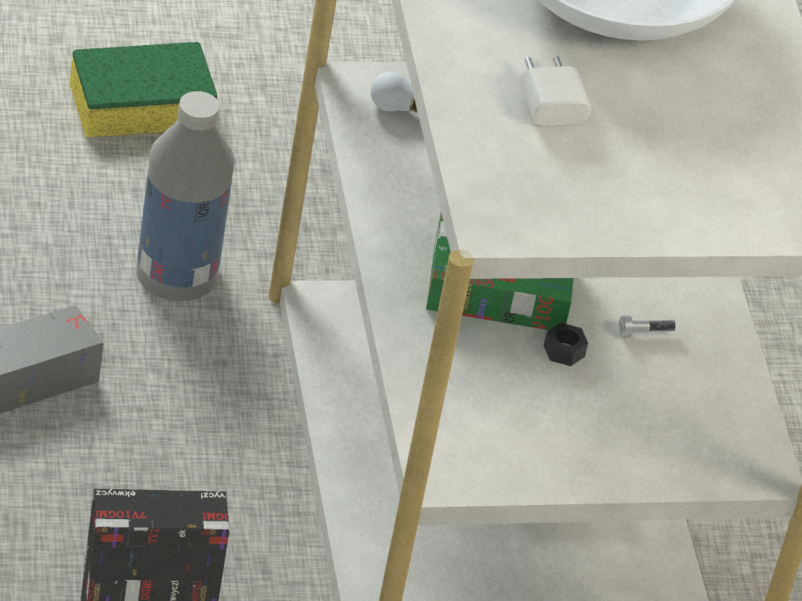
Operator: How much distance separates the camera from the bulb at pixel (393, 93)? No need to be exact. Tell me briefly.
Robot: Looks like 2.6 metres.
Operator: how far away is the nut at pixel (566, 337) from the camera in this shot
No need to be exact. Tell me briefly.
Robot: Estimated at 2.5 metres.
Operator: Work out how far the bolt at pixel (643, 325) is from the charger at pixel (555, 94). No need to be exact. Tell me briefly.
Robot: ~0.3 metres
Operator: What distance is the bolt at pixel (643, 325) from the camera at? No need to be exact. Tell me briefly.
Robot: Close to 2.5 metres.
